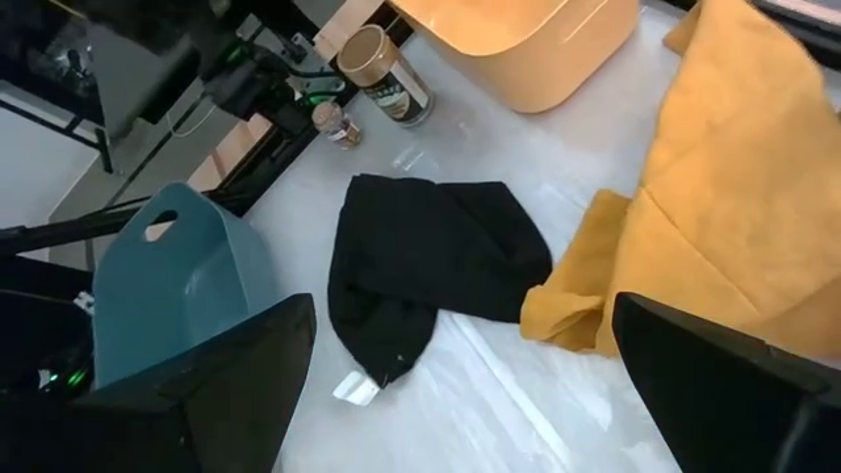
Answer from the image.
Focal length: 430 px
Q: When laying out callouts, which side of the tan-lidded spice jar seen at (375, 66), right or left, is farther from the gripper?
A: left
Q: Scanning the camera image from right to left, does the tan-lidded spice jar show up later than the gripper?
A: yes
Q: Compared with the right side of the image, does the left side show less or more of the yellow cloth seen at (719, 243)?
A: less
